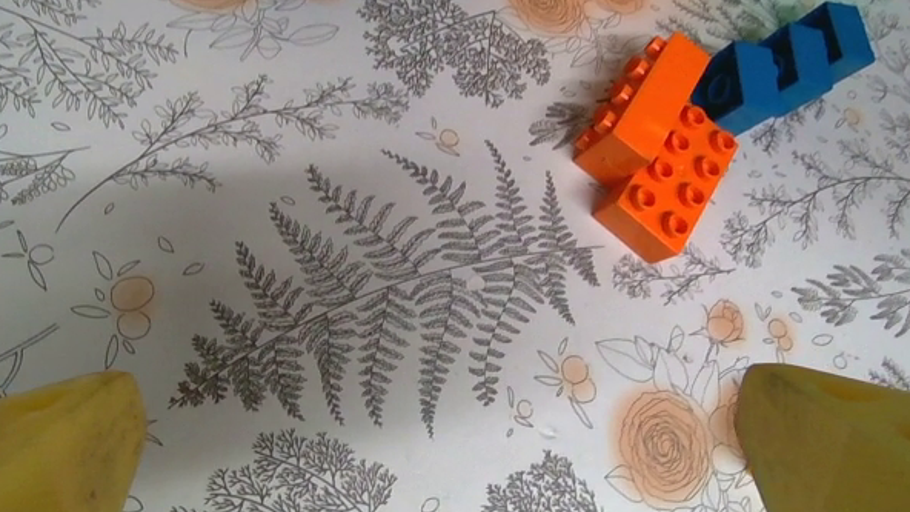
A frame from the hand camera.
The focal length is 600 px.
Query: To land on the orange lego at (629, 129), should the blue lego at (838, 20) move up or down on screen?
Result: Down.
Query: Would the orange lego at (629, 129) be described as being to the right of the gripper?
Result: Yep.
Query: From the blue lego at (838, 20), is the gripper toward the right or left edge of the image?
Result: Left.
